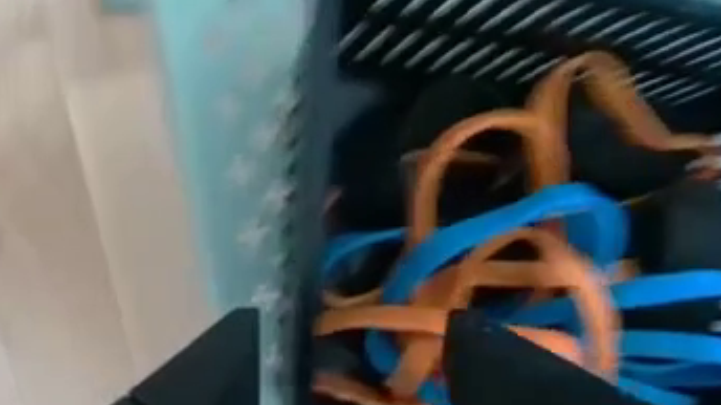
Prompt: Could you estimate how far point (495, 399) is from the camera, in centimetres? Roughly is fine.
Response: 9 centimetres

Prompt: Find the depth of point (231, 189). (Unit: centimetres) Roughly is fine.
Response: 16 centimetres

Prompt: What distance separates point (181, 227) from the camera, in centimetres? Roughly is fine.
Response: 29 centimetres

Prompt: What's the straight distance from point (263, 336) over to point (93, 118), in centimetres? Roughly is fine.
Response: 16 centimetres

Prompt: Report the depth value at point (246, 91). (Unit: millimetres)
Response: 167 millimetres

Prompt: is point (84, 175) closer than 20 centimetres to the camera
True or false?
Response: false

